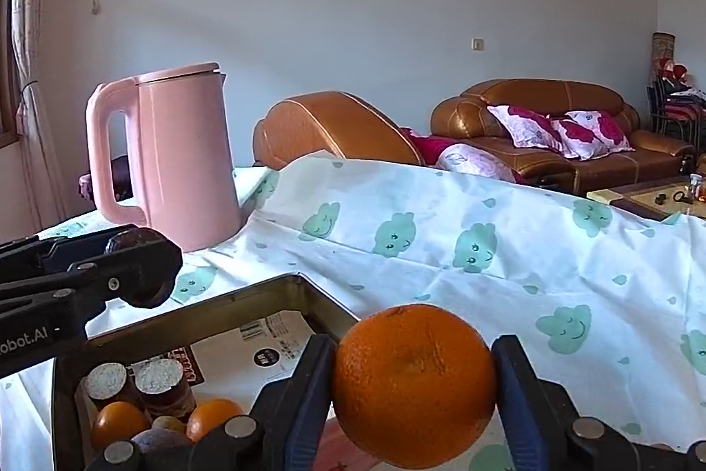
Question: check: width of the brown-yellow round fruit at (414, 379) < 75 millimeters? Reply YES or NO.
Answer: YES

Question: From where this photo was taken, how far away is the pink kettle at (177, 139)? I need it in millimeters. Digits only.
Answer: 417

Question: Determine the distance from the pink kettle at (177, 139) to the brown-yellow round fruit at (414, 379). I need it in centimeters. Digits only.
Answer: 43.9

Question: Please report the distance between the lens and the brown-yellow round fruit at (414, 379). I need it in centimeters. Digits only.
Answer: 9.7

